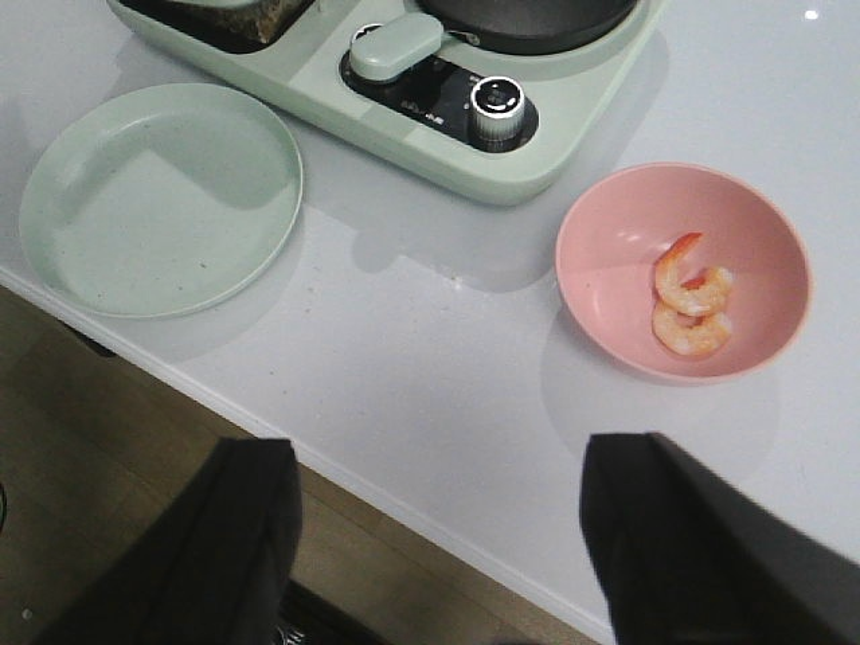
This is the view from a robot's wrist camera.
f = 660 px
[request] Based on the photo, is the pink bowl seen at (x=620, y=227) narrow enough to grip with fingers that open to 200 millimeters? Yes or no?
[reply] yes
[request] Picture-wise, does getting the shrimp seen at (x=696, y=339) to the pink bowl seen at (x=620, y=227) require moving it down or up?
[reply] up
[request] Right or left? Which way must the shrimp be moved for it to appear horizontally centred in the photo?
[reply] left
